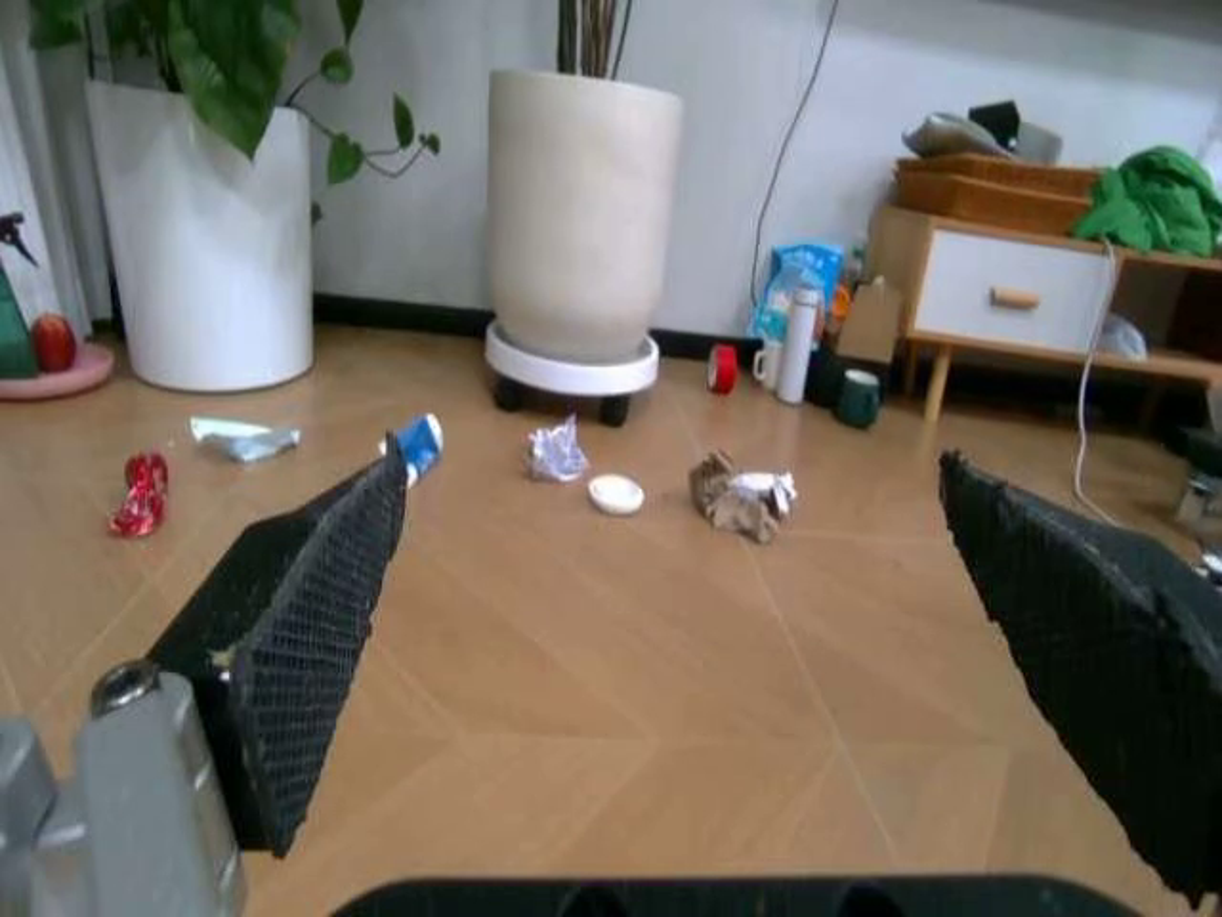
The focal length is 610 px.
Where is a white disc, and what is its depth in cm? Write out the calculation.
Pixel: (615, 495)
Edge pixels: (587, 493), (644, 493)
Apparent size = 644 - 587 = 57 px
True size ≈ 9.8 cm
Distance from the camera = focal length * true size / apparent size = 610 * 9.8 / 57 = 104.9 cm
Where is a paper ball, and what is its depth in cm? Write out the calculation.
Pixel: (558, 449)
Edge pixels: (529, 458), (579, 446)
Apparent size = sqrt((579 - 529)^2 + (458 - 446)^2) = 51 px
True size ≈ 9.4 cm
Distance from the camera = focal length * true size / apparent size = 610 * 9.4 / 51 = 112.4 cm
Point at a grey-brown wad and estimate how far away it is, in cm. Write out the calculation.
Pixel: (739, 495)
Edge pixels: (689, 481), (789, 513)
Apparent size = sqrt((789 - 689)^2 + (513 - 481)^2) = 105 px
True size ≈ 17.8 cm
Distance from the camera = focal length * true size / apparent size = 610 * 17.8 / 105 = 103.4 cm
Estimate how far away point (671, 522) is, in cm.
102.1
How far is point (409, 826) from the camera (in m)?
0.528
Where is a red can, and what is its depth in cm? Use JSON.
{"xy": [142, 491], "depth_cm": 83.1}
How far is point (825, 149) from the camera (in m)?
1.692
